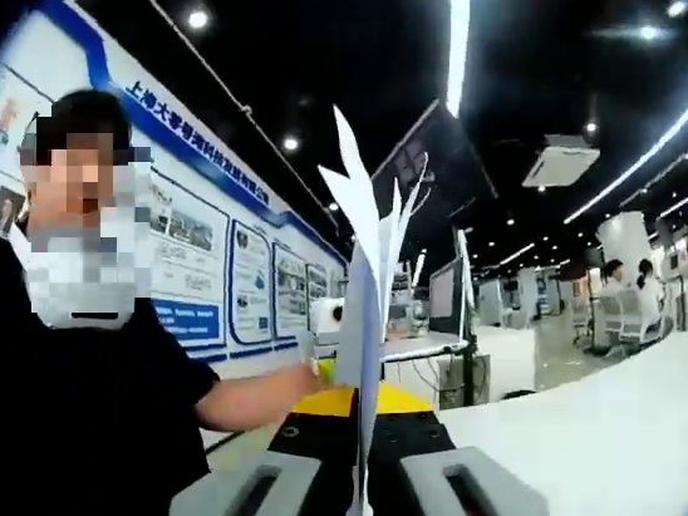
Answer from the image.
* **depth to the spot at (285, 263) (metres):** 3.11
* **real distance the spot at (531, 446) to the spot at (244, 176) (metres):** 2.71
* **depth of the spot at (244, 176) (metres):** 2.38
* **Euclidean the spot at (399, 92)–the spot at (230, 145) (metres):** 1.62
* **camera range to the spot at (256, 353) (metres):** 2.21
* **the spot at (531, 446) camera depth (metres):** 0.24
